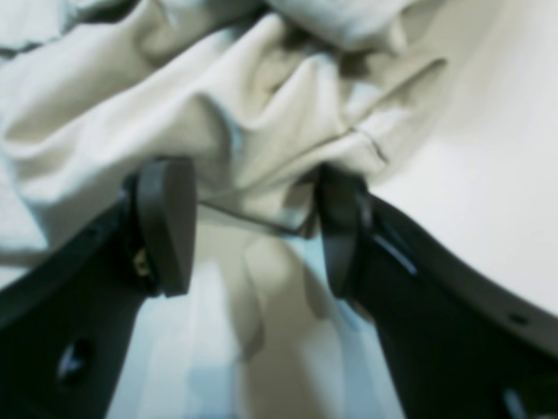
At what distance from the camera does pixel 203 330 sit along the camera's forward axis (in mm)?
127

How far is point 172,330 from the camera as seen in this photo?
130 millimetres

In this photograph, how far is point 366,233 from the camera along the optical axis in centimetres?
8.2

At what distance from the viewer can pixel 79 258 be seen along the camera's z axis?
0.07 metres

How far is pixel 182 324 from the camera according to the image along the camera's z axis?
13.0 cm

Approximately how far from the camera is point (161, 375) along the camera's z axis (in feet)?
0.41

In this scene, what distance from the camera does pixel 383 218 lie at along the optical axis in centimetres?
8.3

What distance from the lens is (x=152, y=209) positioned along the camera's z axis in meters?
0.08

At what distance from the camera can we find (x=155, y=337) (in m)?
0.13
